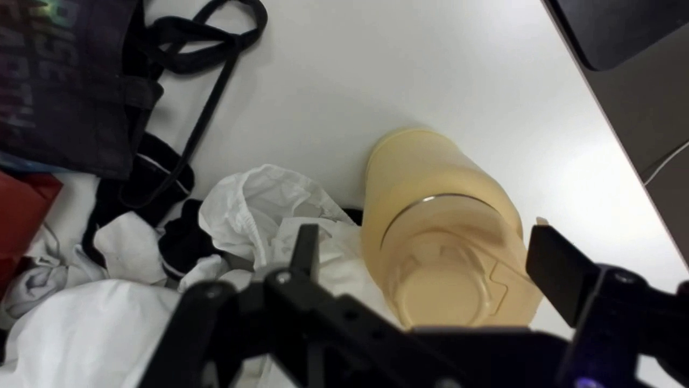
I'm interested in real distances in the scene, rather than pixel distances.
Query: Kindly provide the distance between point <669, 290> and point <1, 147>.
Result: 66.6 cm
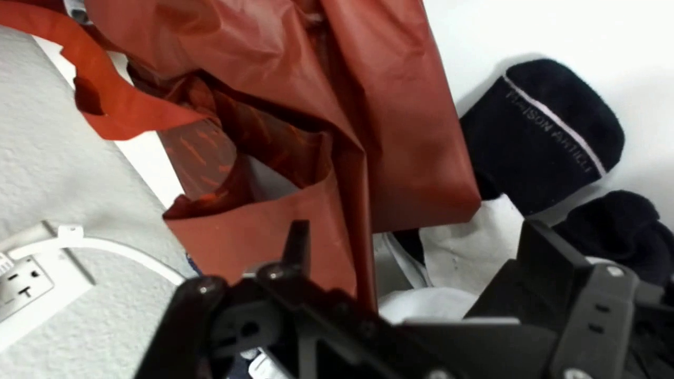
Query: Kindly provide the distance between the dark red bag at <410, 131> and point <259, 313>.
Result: 13.9 cm
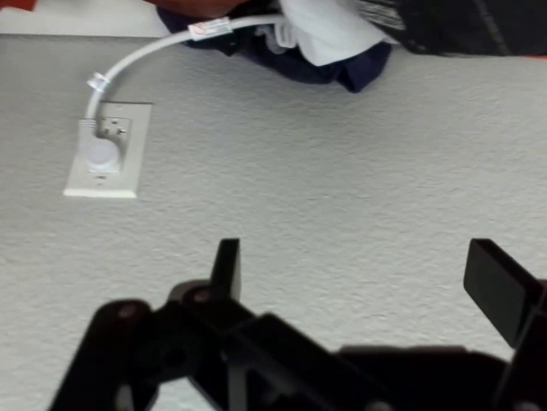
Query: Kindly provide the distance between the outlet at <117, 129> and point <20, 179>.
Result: 10.0 cm
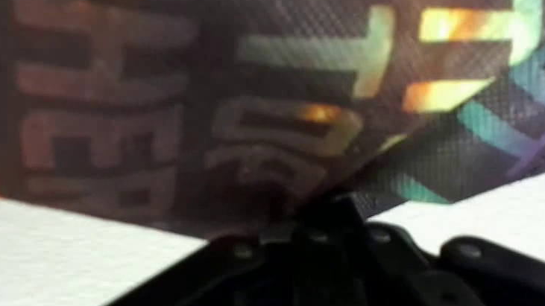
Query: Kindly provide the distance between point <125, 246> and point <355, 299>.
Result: 36.6 cm
